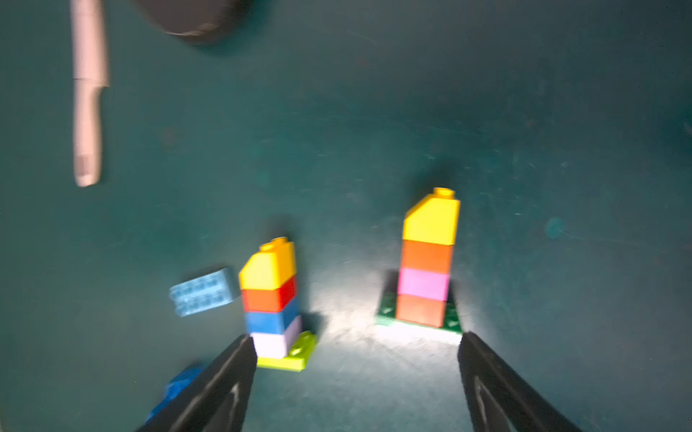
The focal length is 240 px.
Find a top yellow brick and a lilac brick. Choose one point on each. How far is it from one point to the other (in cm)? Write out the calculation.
Top yellow brick: at (431, 221), depth ~ 16.1 cm
Lilac brick: at (424, 284), depth ~ 17.0 cm
Difference across the image ~ 4.1 cm
Depth difference = 17.0 - 16.1 = 0.9 cm
Distance = sqrt(difference across the image**2 + depth difference**2) = sqrt(4.1**2 + 0.9**2) = 4.2 cm
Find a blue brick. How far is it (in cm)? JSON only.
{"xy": [263, 321], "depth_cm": 20.5}
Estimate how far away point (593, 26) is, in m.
0.154
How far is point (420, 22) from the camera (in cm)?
17.7
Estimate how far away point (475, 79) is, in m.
0.173
